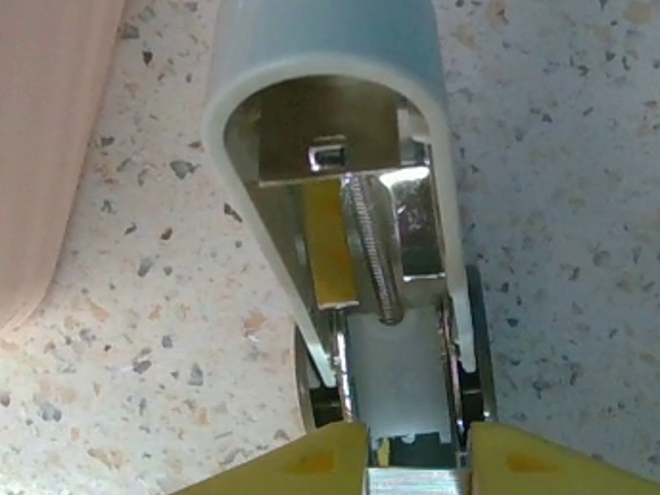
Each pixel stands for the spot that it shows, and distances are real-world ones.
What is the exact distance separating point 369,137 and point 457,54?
0.204ft

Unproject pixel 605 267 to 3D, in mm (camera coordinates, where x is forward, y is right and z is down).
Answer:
(123, 46, 3)

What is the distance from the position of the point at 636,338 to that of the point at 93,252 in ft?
0.311

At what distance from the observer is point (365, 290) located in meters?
0.095

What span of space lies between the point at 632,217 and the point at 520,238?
19 millimetres

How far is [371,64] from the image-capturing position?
0.197 ft

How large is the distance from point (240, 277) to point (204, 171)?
0.064 feet

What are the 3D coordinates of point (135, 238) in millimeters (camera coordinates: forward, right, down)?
(136, -34, -2)

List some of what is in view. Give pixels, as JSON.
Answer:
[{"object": "opened stapler", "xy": [340, 83]}]

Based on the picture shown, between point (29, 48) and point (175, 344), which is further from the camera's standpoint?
point (175, 344)

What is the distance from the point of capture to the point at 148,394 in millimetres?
136

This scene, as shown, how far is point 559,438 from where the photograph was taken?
12.4 cm

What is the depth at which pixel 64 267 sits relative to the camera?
0.138m

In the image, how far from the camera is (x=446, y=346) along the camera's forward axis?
10.2 cm

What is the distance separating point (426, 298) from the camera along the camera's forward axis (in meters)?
0.097

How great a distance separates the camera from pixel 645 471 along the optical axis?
0.122 m

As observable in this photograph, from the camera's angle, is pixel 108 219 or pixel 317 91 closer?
pixel 317 91

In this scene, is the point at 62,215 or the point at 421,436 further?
the point at 62,215
